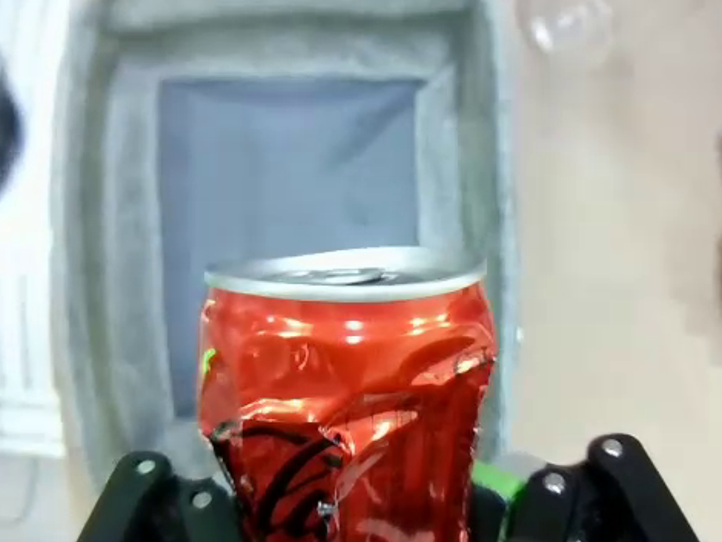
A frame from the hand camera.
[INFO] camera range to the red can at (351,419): 103mm
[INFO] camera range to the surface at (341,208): 331mm
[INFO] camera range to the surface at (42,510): 484mm
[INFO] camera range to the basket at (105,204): 310mm
